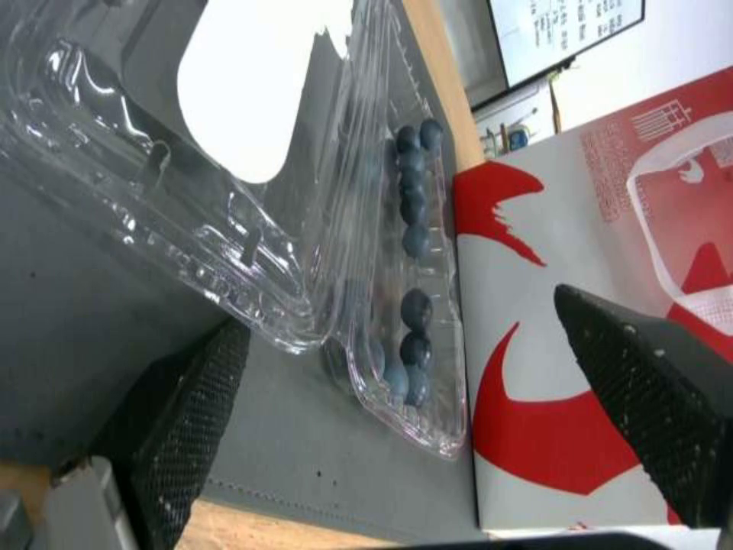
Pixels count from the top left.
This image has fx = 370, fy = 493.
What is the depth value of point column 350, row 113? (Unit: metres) 0.202 m.
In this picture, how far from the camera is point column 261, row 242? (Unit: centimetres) 12.3 cm.
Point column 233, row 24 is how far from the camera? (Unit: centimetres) 9.4 cm.
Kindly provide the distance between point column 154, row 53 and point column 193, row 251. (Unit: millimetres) 41 mm.
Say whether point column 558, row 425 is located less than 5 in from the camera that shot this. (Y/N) N.
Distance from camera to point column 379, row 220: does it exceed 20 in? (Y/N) N.
